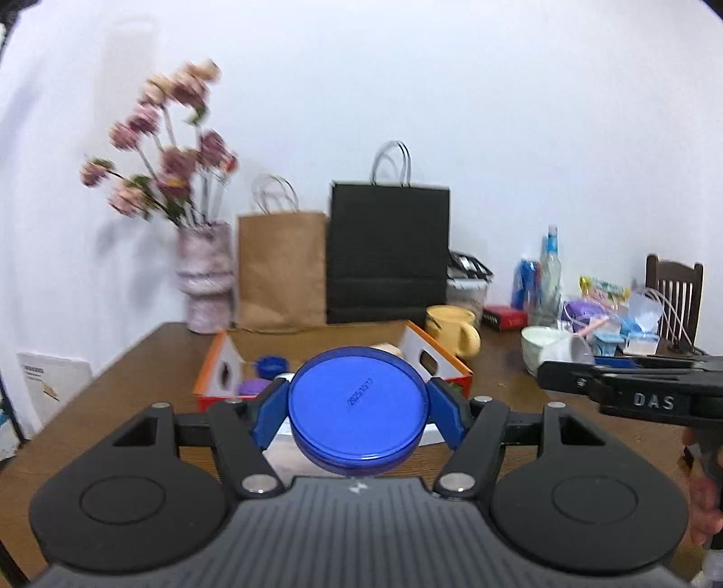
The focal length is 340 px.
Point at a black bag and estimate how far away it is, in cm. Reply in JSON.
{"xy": [388, 253], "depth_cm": 69.5}
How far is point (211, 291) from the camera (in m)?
0.67
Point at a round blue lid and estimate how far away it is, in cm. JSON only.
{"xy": [356, 402], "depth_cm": 14.0}
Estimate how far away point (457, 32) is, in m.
0.67
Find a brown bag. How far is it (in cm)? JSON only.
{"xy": [283, 271], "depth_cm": 72.5}
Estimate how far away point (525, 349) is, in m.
0.54
